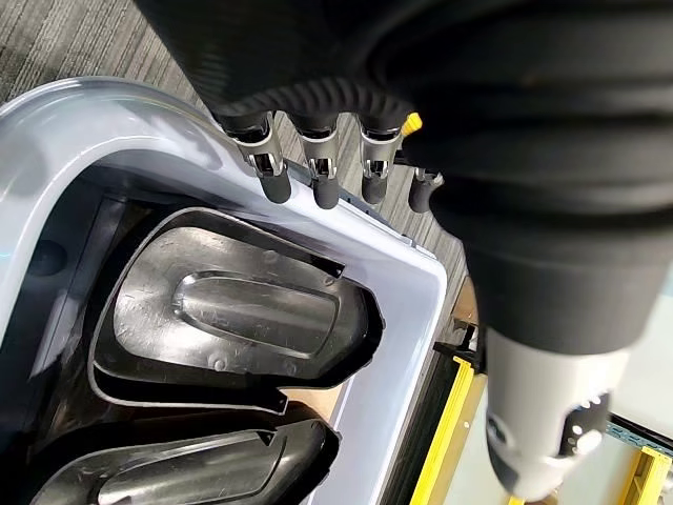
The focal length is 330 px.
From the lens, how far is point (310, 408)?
37.7 centimetres

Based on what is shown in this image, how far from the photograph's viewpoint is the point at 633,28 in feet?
0.123

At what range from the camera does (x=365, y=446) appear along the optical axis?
1.481 ft

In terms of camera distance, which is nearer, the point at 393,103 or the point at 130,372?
the point at 393,103

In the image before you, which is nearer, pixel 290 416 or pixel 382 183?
pixel 382 183

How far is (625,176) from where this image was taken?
44 millimetres

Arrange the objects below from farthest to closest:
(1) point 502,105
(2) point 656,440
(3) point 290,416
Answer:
(2) point 656,440
(3) point 290,416
(1) point 502,105

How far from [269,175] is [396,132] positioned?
0.195 ft

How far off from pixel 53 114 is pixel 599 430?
0.632 ft

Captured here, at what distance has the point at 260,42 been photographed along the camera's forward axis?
6.6cm

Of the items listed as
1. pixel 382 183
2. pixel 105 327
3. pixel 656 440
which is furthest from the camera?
pixel 656 440

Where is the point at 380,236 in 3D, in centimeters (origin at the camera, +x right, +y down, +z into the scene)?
(3.3, -3.1, 29.0)

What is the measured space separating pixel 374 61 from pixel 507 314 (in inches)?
2.06

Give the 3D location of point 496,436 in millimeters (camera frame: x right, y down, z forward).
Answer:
(35, 37, 74)

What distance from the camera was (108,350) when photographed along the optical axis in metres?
0.226

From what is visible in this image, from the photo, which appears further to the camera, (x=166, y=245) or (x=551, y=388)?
(x=166, y=245)

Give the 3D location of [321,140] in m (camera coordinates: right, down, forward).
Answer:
(-0.009, -0.056, 0.141)

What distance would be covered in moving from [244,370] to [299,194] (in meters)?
0.184

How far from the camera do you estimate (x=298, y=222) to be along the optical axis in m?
0.247

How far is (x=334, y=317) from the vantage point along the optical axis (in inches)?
15.10

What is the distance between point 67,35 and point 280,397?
2.171ft

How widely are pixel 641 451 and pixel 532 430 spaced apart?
5.315 feet

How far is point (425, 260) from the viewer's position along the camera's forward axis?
369 mm
